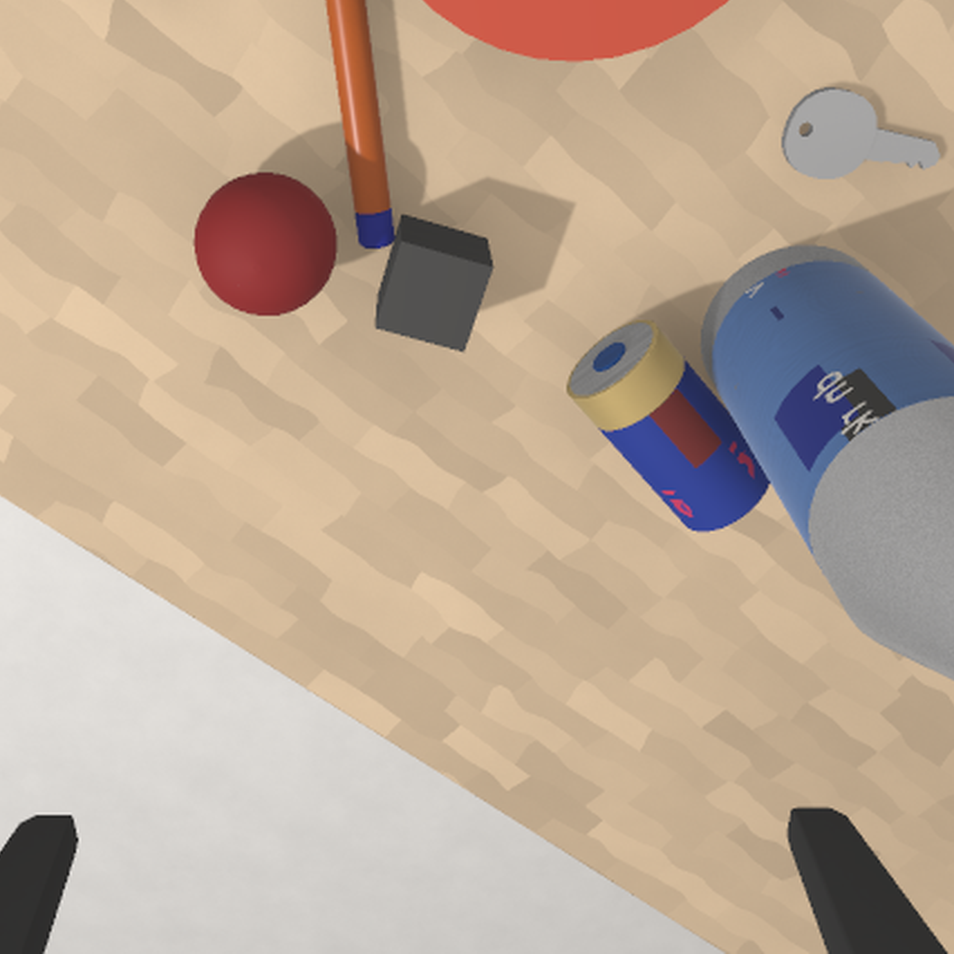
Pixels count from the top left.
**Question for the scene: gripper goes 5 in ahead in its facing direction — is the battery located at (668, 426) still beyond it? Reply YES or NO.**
YES

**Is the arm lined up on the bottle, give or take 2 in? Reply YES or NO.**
NO

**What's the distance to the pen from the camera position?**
around 11.7 in

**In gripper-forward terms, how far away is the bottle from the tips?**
around 4.1 in

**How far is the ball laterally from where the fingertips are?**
1.6 in left

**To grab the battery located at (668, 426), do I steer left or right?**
right

